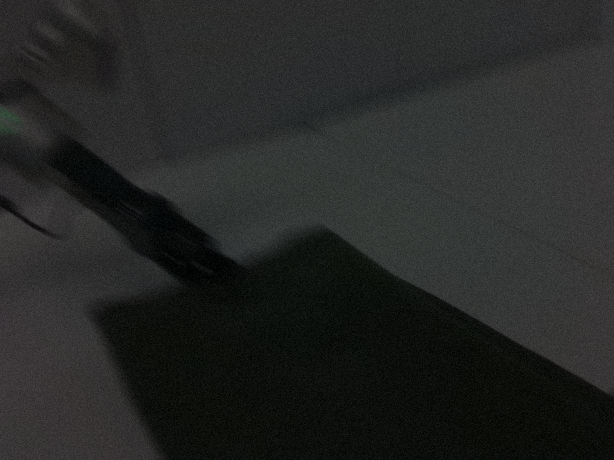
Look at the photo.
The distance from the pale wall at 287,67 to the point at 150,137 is 21 cm.
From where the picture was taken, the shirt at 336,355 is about 39 cm away.
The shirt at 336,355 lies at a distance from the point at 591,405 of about 15 cm.
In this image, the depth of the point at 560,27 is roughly 99 cm.
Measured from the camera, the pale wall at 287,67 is 80 cm away.
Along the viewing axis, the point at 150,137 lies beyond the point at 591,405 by 41 cm.
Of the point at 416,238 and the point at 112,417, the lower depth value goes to the point at 112,417.
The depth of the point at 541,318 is 40 cm.
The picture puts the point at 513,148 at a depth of 67 cm.
